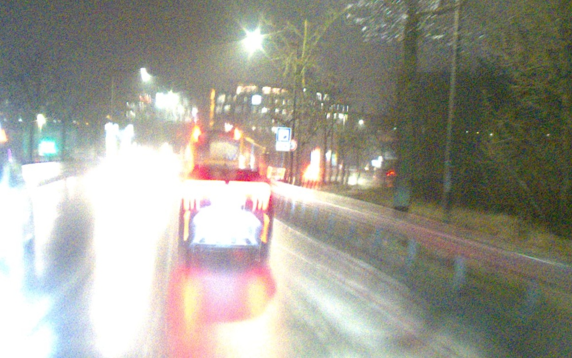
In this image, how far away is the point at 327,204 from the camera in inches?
703

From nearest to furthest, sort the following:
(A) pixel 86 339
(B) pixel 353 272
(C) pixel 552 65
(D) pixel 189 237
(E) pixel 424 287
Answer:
1. (A) pixel 86 339
2. (E) pixel 424 287
3. (B) pixel 353 272
4. (D) pixel 189 237
5. (C) pixel 552 65

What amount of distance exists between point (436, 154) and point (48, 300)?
27249 mm

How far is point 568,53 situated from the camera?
936 inches

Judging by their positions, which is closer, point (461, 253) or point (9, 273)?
point (461, 253)

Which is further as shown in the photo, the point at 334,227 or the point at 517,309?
the point at 334,227

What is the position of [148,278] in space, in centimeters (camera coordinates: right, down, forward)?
(-185, 128, 1068)

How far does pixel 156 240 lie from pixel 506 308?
6.54m

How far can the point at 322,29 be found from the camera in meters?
25.9

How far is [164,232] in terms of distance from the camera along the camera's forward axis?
13.4 meters

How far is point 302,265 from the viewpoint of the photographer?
13059 mm

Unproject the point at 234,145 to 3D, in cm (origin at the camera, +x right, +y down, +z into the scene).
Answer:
(-231, -141, 3546)

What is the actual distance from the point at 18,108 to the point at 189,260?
86.5ft

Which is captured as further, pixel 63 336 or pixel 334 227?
pixel 334 227

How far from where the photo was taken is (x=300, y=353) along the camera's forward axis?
22.2ft

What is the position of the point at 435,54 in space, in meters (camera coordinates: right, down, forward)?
(2.71, -2.16, 14.65)

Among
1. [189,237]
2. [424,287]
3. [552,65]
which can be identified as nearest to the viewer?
[424,287]

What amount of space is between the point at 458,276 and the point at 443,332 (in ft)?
8.03

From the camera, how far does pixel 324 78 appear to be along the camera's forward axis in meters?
27.3

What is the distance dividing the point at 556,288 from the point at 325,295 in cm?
361

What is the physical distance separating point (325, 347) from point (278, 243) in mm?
6598

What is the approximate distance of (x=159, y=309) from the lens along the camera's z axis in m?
8.61

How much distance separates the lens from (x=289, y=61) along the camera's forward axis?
2569 cm
